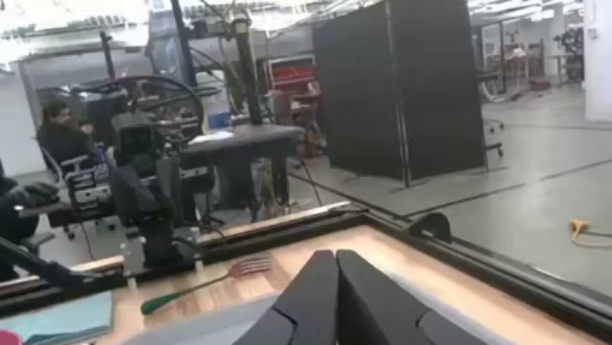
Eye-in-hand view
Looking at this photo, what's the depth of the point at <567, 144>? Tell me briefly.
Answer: About 4.54 meters from the camera.
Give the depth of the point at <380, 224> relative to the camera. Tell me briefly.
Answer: Looks like 0.80 meters.
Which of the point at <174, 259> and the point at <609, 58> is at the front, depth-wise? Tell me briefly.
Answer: The point at <174, 259> is the nearer one.
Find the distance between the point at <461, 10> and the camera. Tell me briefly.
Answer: Estimated at 4.00 meters.
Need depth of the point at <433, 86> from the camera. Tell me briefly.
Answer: I'd estimate 4.04 meters.
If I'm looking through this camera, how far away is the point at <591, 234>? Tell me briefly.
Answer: I'd estimate 2.65 meters.
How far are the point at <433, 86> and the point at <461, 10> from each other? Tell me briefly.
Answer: roughly 0.68 meters
